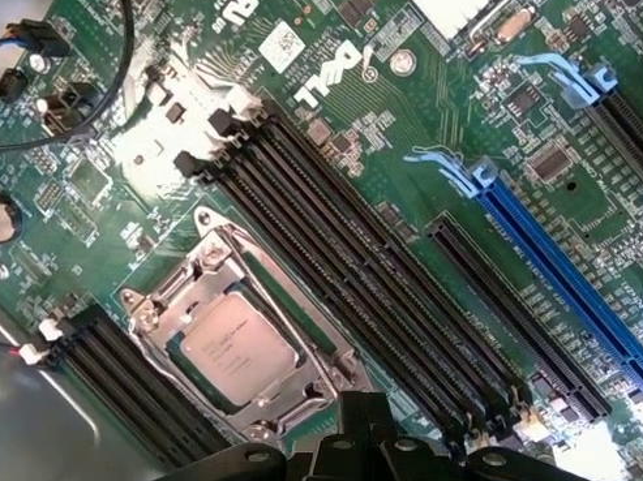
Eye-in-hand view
The distance from the camera to the motherboard near column 428, row 146 comes out to 7 inches.
The cpu near column 239, row 349 has a depth from the camera of 8 inches.
From where the picture was taken, the spot at column 252, row 16 is about 7 inches away.
Looking through the camera, the spot at column 265, row 147 is about 7 inches away.
The range from the camera to the spot at column 344, row 163 is 7 inches.
Along the camera's viewing axis, the spot at column 257, row 213 is 8 inches out.
The spot at column 7, row 276 and the cpu near column 239, row 349 sit about 5 inches from each other.
Of the spot at column 217, row 266 and the spot at column 7, row 276, the more distant from the viewpoint is the spot at column 7, row 276.
